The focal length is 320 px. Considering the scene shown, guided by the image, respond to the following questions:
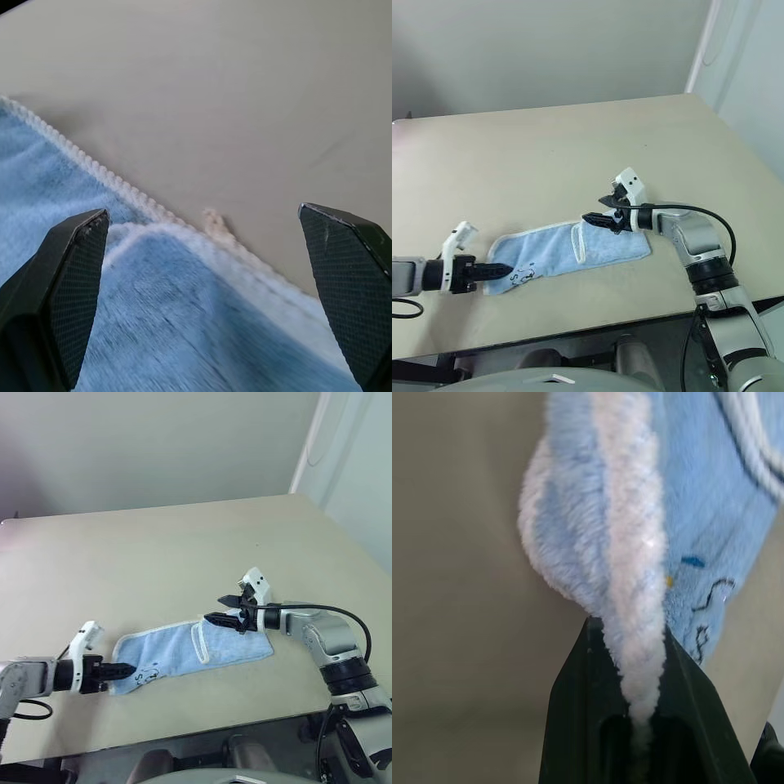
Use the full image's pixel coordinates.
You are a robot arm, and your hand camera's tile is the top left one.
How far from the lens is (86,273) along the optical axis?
0.077 m

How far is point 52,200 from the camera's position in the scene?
19.1 cm

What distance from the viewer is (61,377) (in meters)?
0.064

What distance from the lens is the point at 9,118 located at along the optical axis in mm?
257

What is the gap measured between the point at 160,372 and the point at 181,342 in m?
0.013

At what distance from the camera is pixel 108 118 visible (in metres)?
0.273

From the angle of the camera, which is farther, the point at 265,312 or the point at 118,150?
the point at 118,150

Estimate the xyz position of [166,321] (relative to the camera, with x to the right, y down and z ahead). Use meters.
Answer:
(-0.012, 0.050, 0.127)

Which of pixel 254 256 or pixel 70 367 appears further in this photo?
pixel 254 256

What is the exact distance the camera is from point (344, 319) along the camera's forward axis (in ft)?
0.260

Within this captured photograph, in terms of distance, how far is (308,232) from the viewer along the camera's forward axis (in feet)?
0.332

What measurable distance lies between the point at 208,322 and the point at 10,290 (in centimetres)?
8.2

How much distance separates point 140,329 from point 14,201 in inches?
5.02

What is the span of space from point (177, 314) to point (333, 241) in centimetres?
6.9

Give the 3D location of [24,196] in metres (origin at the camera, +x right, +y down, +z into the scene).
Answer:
(-0.110, 0.000, 0.198)

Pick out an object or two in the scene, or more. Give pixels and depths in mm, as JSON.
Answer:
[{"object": "hem", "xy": [129, 191], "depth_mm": 179}]

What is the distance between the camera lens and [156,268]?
13.9 centimetres

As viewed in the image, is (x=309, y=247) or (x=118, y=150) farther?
(x=118, y=150)
